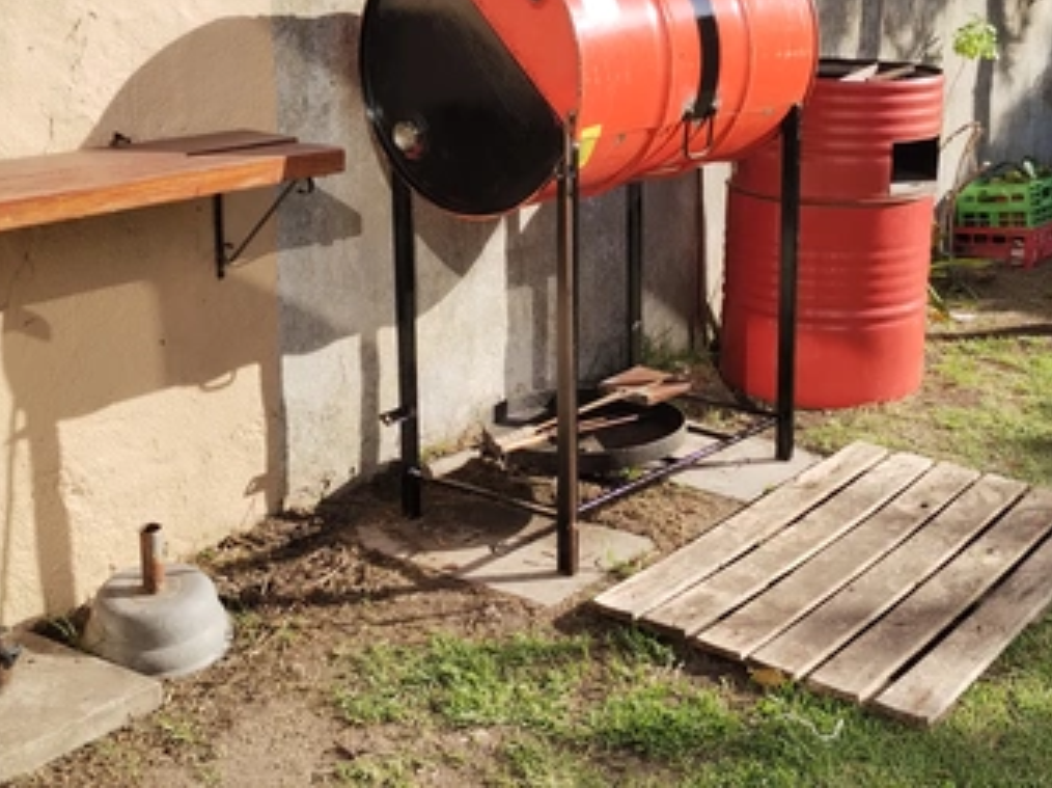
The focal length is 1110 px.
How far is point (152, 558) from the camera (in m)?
1.96
